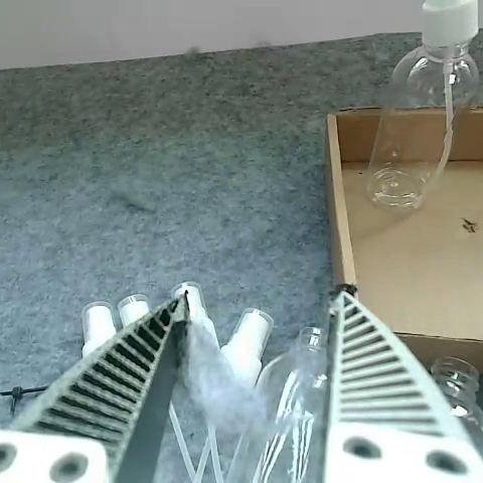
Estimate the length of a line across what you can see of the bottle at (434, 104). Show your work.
Real size ≈ 3.9 cm
Endpoints: (389, 86), (459, 115)
Apparent size = √((459 − 389)² + (115 − 86)²) = 76 px
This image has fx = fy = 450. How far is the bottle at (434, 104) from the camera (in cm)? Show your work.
Distance = focal length × real size ÷ apparent size = 450 × 3.9 ÷ 76 = 23.1 cm
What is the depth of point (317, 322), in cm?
24.5
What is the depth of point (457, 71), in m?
0.219
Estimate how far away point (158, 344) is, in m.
0.114
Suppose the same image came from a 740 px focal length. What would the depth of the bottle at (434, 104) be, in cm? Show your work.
Distance = focal length × real size ÷ apparent size = 740 × 3.9 ÷ 76 = 38.0 cm
